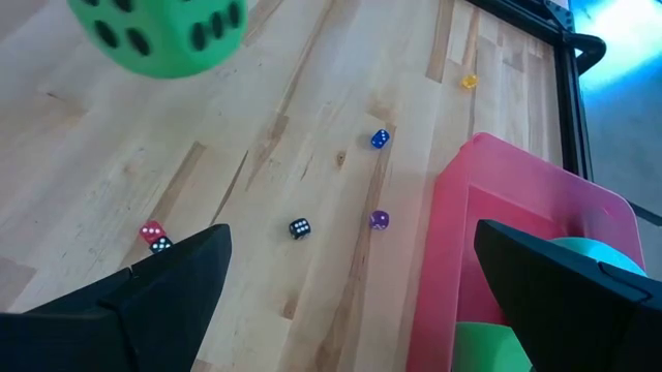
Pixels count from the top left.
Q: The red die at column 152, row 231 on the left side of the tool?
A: yes
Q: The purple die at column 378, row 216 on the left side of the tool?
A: no
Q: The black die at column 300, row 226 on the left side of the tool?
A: yes
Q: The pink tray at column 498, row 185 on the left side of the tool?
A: no
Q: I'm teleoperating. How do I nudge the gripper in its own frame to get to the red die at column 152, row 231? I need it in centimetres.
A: 14.0 cm left, then 6.3 cm down, then 12.3 cm forward
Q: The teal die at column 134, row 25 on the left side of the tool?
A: yes
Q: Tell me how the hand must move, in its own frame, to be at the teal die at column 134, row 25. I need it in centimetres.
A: 12.1 cm left, then 7.4 cm up, then 11.4 cm forward
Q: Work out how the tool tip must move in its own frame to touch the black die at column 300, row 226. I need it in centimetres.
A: 3.4 cm left, then 7.3 cm down, then 15.1 cm forward
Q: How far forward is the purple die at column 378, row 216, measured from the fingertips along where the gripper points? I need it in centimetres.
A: 18.0 cm
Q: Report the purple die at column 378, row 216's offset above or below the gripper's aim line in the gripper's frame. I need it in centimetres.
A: 7.7 cm down
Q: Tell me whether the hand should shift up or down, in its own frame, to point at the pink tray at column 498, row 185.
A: down
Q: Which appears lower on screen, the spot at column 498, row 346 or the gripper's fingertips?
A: the spot at column 498, row 346
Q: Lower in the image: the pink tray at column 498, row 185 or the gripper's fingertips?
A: the gripper's fingertips
